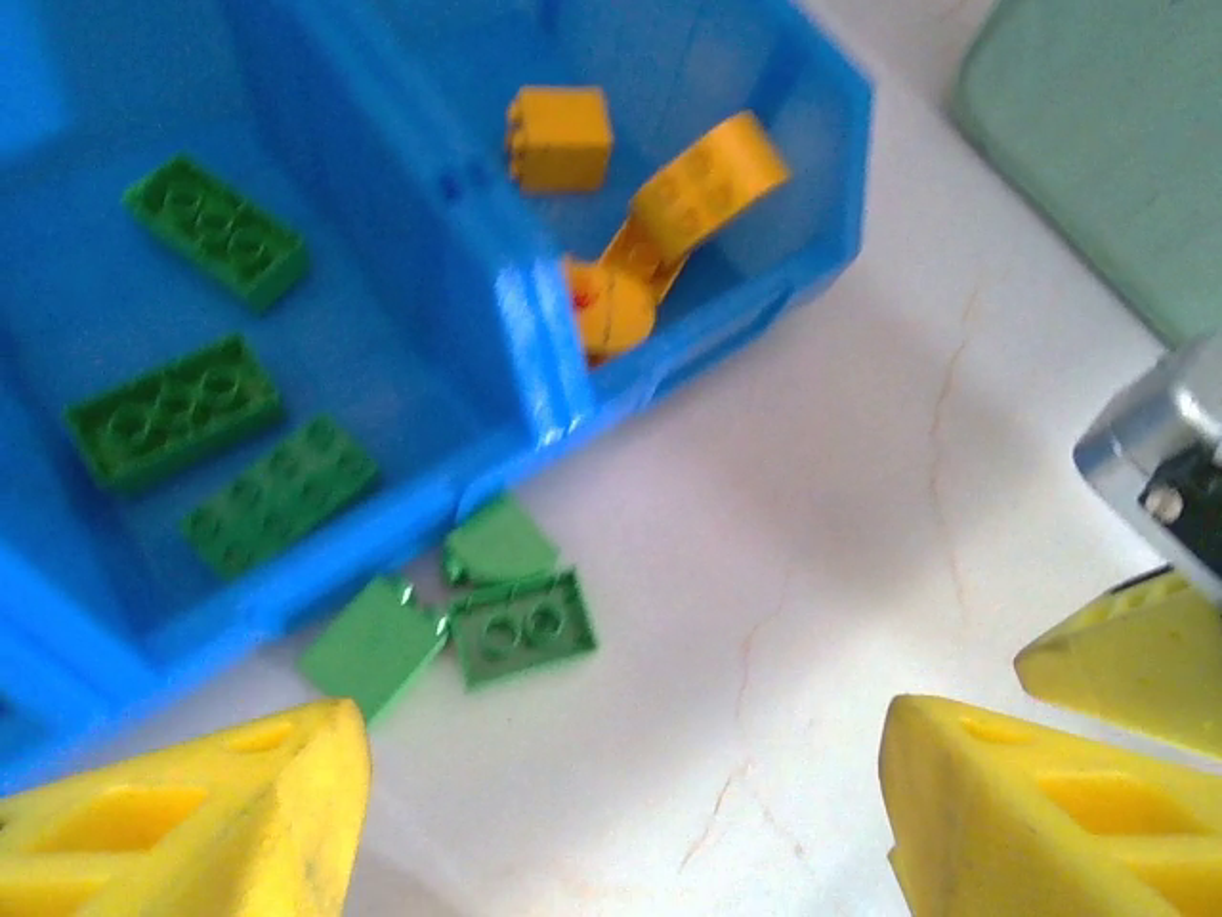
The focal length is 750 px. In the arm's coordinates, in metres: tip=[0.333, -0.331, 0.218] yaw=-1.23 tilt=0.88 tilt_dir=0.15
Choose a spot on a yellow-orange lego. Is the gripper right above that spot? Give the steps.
Yellow-orange lego: at (558, 142)
Going straight down, the gripper lands at: (506, 770)
Error right in the image ≈ 0.007 m
Error up in the image ≈ 0.254 m
Image right, in the arm's axes = (cos(yaw), sin(yaw)) = (cos(-1.23), sin(-1.23)) = (0.334, -0.942)
Image up, in the arm's axes = (-sin(yaw), cos(yaw)) = (0.942, 0.334)
Move = error right · image right + error up · image up = 0.007 · (0.334, -0.942) + 0.254 · (0.942, 0.334) = (0.242, 0.078) m
New position = tip + move = (0.333, -0.331) + (0.242, 0.078) = (0.575, -0.253) m
Distance to move = √(0.242² + 0.078²) = 0.254 m
Lined up (within 0.02 m)? 0.254 ≥ 0.02, so no
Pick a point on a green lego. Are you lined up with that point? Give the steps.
Green lego: at (188, 209)
Going straight down, the gripper lands at: (506, 770)
Error right in the image ≈ -0.138 m
Error up in the image ≈ 0.208 m
Image right, in the arm's axes = (cos(yaw), sin(yaw)) = (cos(-1.23), sin(-1.23)) = (0.334, -0.942)
Image up, in the arm's axes = (-sin(yaw), cos(yaw)) = (0.942, 0.334)
Move = error right · image right + error up · image up = -0.138 · (0.334, -0.942) + 0.208 · (0.942, 0.334) = (0.150, 0.199) m
New position = tip + move = (0.333, -0.331) + (0.150, 0.199) = (0.483, -0.132) m
Distance to move = √(0.150² + 0.199²) = 0.249 m
Lined up (within 0.02 m)? 0.249 ≥ 0.02, so no
